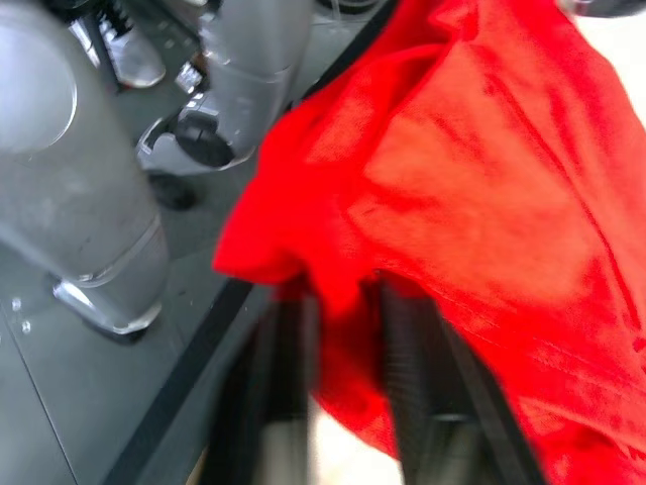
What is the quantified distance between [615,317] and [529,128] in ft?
0.214

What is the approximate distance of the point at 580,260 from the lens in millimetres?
122

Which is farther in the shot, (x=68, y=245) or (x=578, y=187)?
(x=68, y=245)

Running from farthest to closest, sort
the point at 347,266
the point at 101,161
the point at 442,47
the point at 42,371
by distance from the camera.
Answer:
1. the point at 42,371
2. the point at 101,161
3. the point at 442,47
4. the point at 347,266

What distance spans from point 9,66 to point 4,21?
0.068 ft

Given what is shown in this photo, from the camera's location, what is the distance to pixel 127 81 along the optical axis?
0.866m

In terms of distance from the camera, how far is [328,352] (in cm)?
8.7

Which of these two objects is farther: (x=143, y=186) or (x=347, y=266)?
(x=143, y=186)

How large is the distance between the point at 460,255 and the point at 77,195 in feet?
0.743

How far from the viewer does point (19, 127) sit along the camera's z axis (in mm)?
191

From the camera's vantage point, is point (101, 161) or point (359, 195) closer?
point (359, 195)

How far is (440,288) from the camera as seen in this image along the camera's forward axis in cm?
10.4

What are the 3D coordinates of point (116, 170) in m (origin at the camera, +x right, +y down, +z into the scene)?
(-0.132, -0.044, 0.249)

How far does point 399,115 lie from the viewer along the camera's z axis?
0.355 ft

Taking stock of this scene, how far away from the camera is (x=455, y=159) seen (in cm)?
11.4

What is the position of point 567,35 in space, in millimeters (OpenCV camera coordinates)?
(94, -79, 151)

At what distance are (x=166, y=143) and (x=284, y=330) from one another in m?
0.604

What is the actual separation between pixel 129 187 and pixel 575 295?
261 mm

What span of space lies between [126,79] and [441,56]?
0.931 meters

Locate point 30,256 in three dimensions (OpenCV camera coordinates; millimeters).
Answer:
(-193, 10, 256)

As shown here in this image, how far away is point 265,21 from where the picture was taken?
355mm

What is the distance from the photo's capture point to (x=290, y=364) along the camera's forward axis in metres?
0.071

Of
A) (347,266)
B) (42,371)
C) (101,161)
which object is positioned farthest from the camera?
(42,371)
